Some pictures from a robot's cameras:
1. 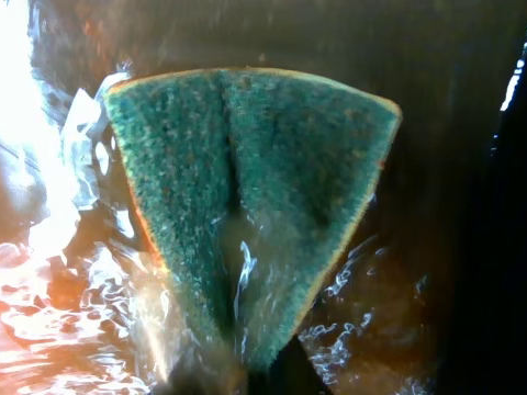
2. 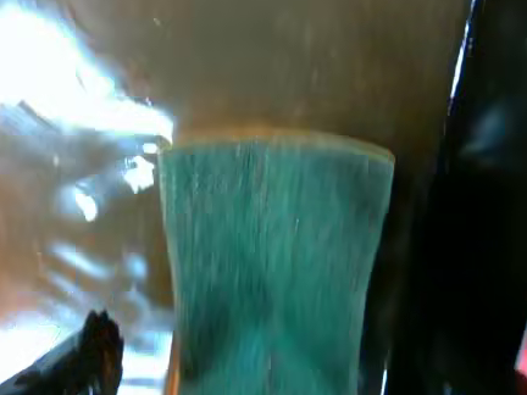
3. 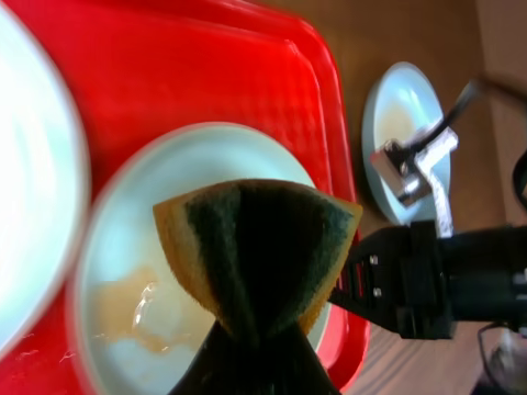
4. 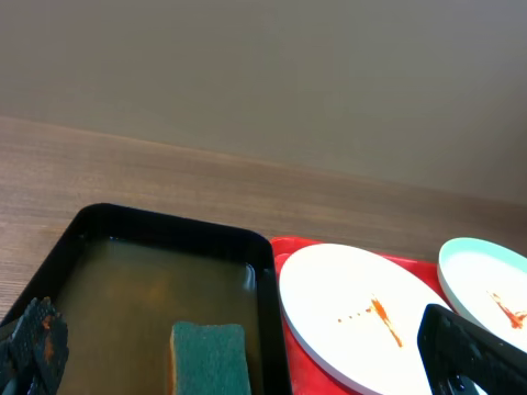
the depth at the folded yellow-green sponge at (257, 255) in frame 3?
79 millimeters
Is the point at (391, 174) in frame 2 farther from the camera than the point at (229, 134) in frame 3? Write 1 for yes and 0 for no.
0
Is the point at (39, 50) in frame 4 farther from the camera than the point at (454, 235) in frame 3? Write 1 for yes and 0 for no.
1
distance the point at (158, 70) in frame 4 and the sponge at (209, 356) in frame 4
442 millimeters
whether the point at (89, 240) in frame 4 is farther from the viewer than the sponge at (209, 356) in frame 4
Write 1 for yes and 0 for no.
1
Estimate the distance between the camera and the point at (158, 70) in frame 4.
537 millimeters
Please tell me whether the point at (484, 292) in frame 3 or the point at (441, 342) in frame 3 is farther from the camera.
The point at (441, 342) in frame 3
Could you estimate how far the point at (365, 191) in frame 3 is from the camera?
351 millimeters
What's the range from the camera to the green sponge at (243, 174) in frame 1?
86 millimeters
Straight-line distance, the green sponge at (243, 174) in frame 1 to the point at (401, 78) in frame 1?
44 millimeters
